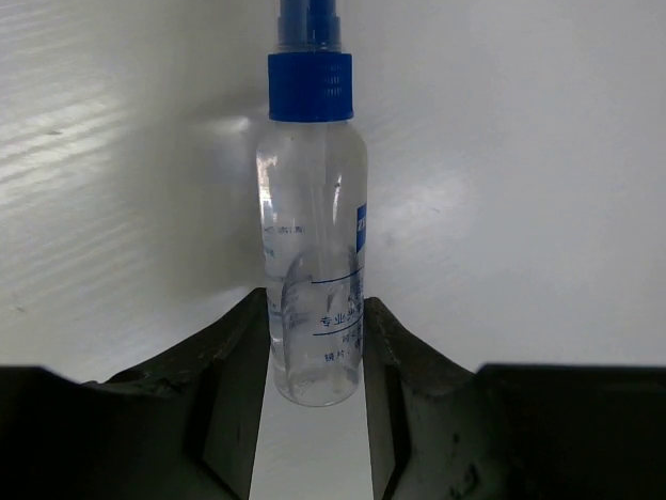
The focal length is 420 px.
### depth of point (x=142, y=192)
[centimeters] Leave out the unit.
13.5

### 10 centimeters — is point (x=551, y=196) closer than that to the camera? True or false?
False.

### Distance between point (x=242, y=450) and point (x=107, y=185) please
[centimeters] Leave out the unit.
9.0

